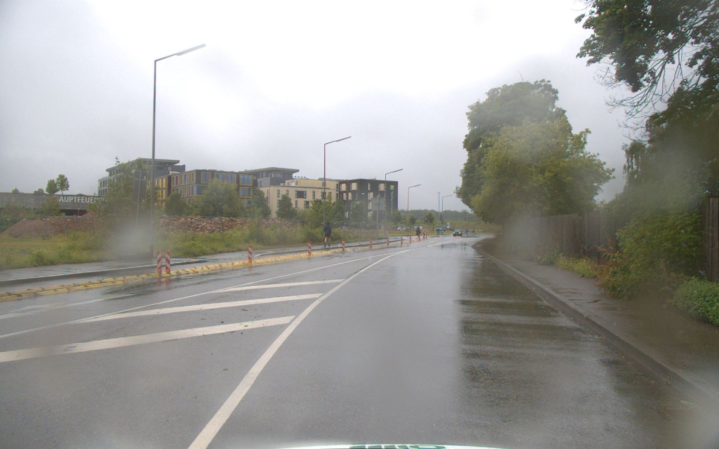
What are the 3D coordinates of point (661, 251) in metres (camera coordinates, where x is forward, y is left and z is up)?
(12.33, -6.03, -0.60)

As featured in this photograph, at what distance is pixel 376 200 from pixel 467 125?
84.2ft

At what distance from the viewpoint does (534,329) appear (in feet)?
31.1

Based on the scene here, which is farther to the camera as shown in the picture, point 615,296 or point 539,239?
point 539,239

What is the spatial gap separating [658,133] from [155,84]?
70.3 feet

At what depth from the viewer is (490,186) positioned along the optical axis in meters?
37.8

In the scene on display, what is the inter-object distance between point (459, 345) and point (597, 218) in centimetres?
1363

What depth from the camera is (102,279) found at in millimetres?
16358

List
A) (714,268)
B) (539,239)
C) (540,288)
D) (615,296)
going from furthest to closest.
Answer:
(539,239), (540,288), (615,296), (714,268)

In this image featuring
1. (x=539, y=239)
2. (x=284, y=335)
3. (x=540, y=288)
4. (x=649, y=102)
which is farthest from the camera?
(x=539, y=239)

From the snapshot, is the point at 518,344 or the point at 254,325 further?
the point at 254,325

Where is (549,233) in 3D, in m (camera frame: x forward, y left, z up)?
(29.23, -8.88, -0.58)

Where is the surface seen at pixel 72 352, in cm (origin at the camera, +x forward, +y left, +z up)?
(689, 333, -143)

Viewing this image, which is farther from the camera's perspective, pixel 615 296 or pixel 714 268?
pixel 615 296

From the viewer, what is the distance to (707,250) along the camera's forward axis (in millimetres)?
11955

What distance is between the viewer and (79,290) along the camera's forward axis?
14.0 m

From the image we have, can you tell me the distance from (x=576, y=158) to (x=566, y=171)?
155cm

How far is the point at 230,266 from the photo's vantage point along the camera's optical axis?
24259 mm

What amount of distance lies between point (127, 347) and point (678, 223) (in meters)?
10.1

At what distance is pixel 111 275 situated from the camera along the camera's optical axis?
18.2 metres

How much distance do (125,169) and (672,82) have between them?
3029 cm

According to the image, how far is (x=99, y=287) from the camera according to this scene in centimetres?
1478

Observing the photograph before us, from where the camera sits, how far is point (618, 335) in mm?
8740
